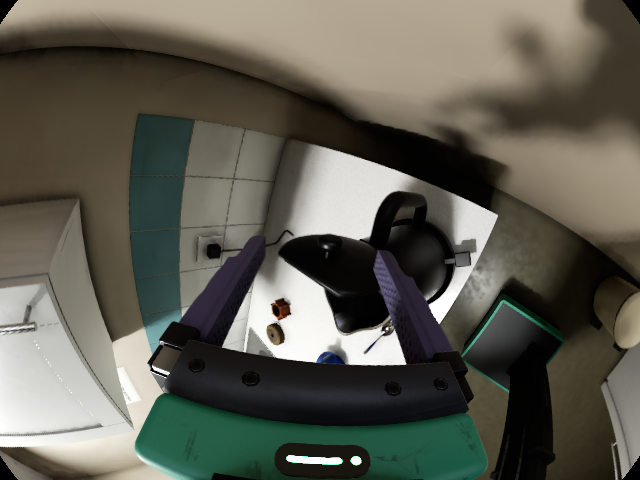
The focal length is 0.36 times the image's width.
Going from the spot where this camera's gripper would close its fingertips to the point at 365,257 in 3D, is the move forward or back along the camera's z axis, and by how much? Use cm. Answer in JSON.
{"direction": "forward", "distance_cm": 5.9}

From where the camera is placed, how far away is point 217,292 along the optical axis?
95mm

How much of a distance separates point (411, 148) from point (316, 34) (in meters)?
0.96

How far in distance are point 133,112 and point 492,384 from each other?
2.01 meters

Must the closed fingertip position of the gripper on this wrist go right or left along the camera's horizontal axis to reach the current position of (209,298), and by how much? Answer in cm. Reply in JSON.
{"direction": "left", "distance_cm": 4.8}

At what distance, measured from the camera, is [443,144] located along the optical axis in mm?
647

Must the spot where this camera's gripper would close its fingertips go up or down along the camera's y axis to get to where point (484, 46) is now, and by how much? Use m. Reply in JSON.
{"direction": "up", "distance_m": 0.191}

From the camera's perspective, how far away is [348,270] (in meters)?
0.20

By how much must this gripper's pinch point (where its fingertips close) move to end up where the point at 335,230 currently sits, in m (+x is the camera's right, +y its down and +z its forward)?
(0.038, -0.034, 0.417)

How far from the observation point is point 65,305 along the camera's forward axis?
0.19 metres

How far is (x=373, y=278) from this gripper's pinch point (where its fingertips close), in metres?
0.06

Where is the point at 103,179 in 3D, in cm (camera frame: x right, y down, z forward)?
(-50.5, -14.1, 36.2)

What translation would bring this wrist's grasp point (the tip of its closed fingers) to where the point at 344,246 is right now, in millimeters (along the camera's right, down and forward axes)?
(25, -3, 76)

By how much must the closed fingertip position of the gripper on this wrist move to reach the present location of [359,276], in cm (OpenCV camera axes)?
(3.3, 2.2, 2.9)

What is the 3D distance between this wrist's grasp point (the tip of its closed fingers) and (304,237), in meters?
0.10

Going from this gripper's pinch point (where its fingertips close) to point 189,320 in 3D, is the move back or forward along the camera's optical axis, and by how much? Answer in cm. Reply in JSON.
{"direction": "back", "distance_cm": 9.2}

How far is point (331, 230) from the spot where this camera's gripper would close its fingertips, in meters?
0.43

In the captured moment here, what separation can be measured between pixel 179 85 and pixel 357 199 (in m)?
0.52

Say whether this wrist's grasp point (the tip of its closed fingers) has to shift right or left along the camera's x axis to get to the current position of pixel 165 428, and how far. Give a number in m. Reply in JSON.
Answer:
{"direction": "left", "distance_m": 0.034}

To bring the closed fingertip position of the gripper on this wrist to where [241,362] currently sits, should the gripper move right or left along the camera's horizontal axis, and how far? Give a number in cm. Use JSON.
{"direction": "left", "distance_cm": 2.2}
